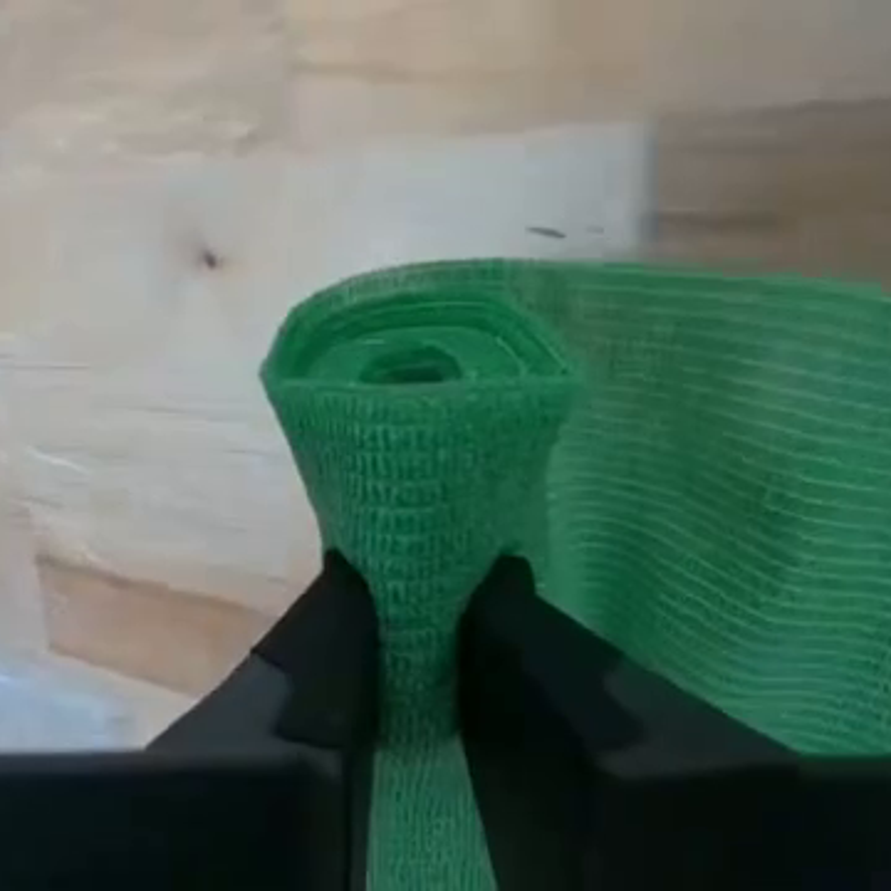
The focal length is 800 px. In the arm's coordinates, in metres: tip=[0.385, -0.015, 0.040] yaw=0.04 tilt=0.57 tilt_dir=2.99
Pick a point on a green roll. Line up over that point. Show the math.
Green roll: at (785, 466)
Spot straight below the gripper: (532, 497)
Gap right in the image ≈ 0.040 m
Gap up in the image ≈ 0.013 m
Image right, in the arm's axes = (cos(yaw), sin(yaw)) = (cos(0.04), sin(0.04)) = (0.999, 0.040)
Image up, in the arm's axes = (-sin(yaw), cos(yaw)) = (-0.040, 0.999)
Move = gap right · image right + gap up · image up = 0.040 · (0.999, 0.040) + 0.013 · (-0.040, 0.999) = (0.039, 0.015) m
Target = tip + move = (0.385, -0.015) + (0.039, 0.015) = (0.424, 0.000) m
Length of the move = √(0.039² + 0.015²) = 0.042 m
Lined up already (within 0.02 m)? 0.042 ≥ 0.02, so no
